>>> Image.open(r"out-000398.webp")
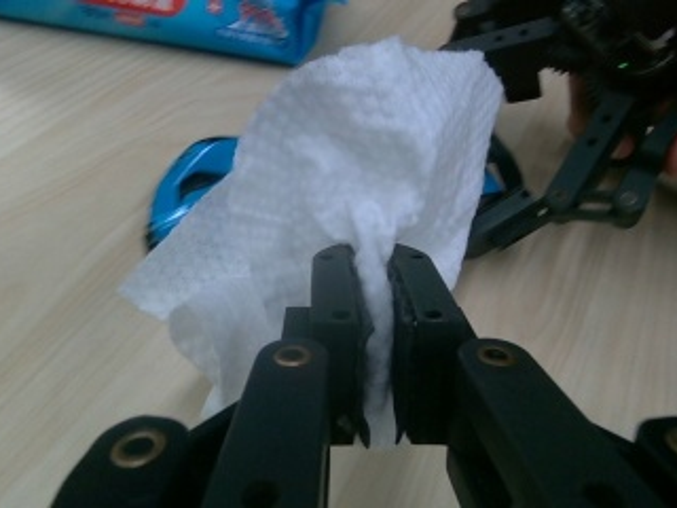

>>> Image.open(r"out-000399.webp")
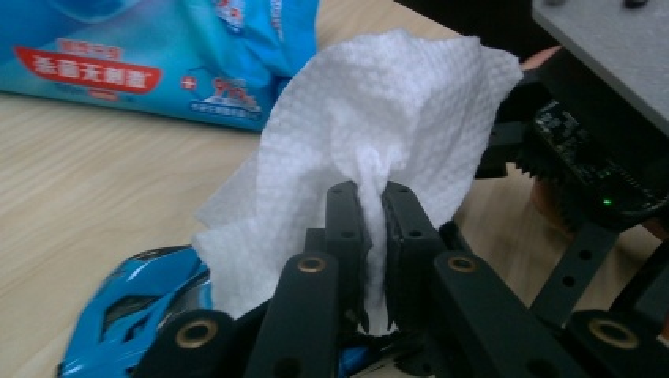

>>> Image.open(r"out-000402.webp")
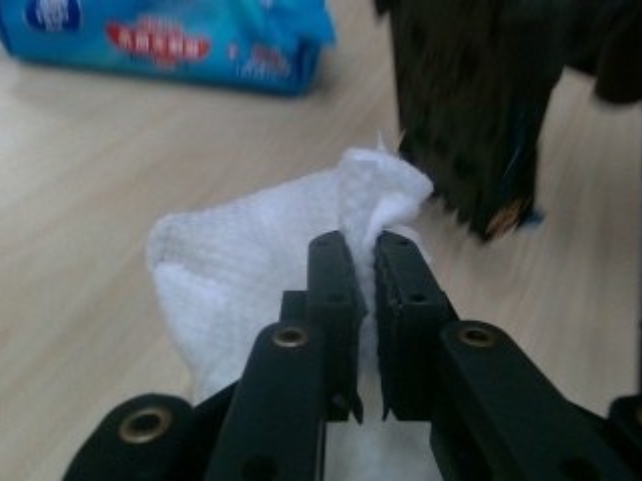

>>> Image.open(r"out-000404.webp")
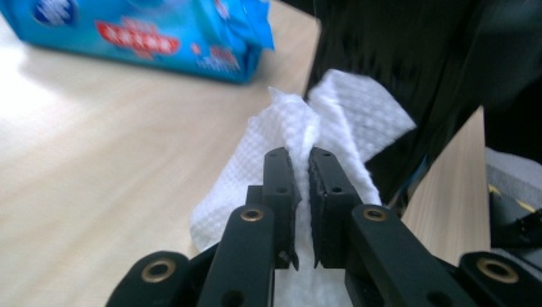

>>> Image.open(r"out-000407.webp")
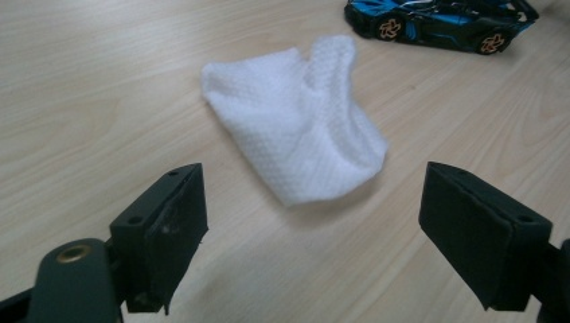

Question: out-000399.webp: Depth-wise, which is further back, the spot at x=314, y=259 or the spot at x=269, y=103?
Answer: spot at x=269, y=103

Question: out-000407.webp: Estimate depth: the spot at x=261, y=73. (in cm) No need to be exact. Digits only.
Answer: 18

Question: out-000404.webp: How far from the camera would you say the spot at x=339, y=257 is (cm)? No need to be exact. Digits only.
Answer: 8

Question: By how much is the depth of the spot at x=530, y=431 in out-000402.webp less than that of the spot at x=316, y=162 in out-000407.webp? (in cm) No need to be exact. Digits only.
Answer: 9

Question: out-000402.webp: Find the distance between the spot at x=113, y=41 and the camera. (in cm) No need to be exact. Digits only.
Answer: 26

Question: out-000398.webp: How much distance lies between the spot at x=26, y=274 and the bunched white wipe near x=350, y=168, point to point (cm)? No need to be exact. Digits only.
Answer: 14

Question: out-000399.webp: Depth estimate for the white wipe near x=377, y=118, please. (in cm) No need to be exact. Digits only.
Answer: 9

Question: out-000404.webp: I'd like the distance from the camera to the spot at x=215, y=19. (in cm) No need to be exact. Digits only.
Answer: 23

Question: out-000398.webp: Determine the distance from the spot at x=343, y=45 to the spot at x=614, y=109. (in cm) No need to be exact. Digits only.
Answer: 16

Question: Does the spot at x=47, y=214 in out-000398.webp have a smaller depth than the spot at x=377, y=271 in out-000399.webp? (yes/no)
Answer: no

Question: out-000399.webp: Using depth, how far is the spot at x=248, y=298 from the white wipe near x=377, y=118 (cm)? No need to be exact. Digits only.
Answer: 6

